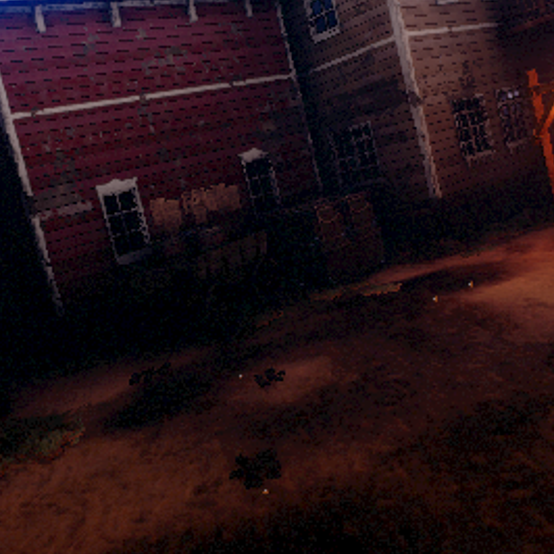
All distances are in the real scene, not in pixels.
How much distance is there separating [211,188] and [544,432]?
10426mm

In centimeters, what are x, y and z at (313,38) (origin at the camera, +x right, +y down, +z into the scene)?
(85, -608, 1712)

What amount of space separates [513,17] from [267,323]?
11.0m

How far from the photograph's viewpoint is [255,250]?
13416 mm

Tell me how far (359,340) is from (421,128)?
734 centimetres

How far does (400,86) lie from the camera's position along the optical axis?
1592 centimetres

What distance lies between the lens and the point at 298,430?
24.2ft

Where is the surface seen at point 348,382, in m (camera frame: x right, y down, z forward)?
(0.84, 1.30, 8.60)

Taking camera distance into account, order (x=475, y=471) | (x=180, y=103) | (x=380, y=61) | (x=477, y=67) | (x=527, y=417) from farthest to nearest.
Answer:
(x=477, y=67)
(x=380, y=61)
(x=180, y=103)
(x=527, y=417)
(x=475, y=471)

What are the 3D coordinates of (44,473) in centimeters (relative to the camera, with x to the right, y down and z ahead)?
(-274, 231, 758)

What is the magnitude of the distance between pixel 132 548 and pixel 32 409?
5591 mm

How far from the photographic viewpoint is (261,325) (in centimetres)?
1275

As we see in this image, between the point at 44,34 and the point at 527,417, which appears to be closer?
the point at 527,417

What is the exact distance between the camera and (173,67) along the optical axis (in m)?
14.8

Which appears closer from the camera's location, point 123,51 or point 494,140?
point 123,51

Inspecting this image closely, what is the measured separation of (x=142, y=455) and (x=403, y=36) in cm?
1177

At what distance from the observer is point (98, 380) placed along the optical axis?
1130 centimetres

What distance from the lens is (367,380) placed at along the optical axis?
853cm

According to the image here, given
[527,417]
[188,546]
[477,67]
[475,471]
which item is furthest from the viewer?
[477,67]

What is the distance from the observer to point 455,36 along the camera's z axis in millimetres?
16969

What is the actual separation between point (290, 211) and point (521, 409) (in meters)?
9.04

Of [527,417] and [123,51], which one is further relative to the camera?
[123,51]

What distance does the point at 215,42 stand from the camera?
15621mm
